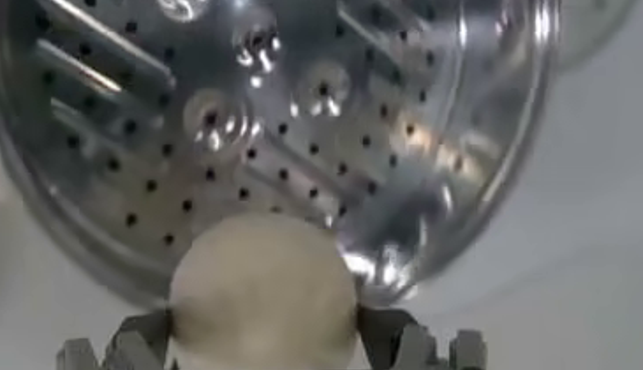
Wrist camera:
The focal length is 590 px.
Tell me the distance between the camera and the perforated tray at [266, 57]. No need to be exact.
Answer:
around 33 cm
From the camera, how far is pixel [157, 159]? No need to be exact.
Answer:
around 32 cm
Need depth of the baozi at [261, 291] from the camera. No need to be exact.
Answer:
around 23 cm
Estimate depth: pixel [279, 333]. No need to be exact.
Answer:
around 23 cm
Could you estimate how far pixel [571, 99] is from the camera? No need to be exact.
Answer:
around 64 cm
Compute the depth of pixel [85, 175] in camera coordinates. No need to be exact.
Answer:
around 31 cm
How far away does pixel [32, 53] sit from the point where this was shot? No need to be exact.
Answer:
around 28 cm
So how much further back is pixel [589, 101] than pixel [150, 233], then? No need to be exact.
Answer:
around 33 cm
